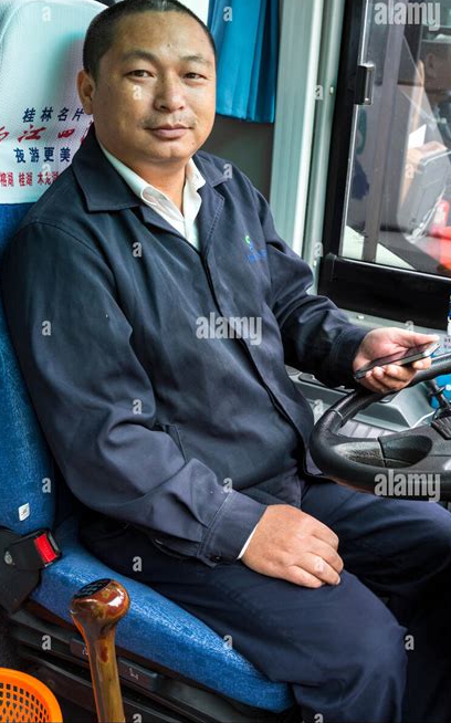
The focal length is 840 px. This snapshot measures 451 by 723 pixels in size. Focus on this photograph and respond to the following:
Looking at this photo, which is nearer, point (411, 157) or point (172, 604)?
point (172, 604)

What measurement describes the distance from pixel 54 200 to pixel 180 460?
419 millimetres

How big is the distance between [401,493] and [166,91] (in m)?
0.68

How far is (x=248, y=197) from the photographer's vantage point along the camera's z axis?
152cm

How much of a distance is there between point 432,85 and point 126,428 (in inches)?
62.2

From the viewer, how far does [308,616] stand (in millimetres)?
1126

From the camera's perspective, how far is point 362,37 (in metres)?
2.29

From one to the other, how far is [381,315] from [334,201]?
37 cm

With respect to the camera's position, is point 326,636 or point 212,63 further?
point 212,63

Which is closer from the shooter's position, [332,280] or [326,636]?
[326,636]

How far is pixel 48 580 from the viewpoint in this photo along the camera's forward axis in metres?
1.24

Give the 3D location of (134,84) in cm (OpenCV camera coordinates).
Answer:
(-14, -41, 125)

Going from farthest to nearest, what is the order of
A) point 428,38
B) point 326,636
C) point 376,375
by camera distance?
point 428,38
point 376,375
point 326,636

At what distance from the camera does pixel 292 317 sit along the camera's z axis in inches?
61.1

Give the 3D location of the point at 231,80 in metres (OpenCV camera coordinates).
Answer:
(0.02, -0.80, 2.39)

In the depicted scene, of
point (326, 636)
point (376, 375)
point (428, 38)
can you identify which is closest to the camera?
point (326, 636)

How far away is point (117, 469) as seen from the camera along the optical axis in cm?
113

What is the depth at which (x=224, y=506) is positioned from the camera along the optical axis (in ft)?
3.84

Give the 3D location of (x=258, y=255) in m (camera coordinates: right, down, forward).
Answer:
(0.06, -0.18, 1.47)

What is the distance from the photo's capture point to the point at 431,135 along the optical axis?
7.68 feet

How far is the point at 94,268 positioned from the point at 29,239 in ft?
0.33

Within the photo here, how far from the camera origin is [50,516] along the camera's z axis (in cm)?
127

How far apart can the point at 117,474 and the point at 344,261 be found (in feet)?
5.02
